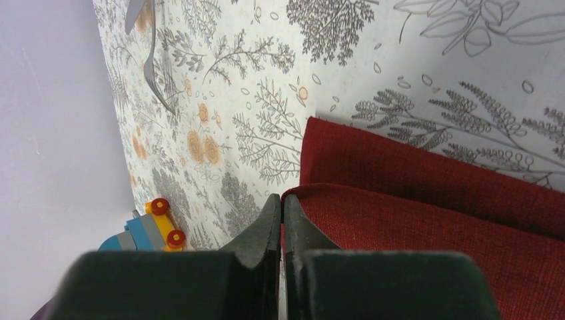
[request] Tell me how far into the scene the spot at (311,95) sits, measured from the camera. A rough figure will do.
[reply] about 17 centimeters
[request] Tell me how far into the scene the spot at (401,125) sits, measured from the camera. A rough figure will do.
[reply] about 14 centimeters
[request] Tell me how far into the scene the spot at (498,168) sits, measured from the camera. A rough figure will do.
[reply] about 11 centimeters
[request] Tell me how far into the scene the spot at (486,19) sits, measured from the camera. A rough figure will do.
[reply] about 10 centimeters
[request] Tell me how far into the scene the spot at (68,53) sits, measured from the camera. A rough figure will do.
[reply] about 54 centimeters
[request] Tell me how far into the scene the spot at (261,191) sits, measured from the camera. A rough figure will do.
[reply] about 25 centimeters
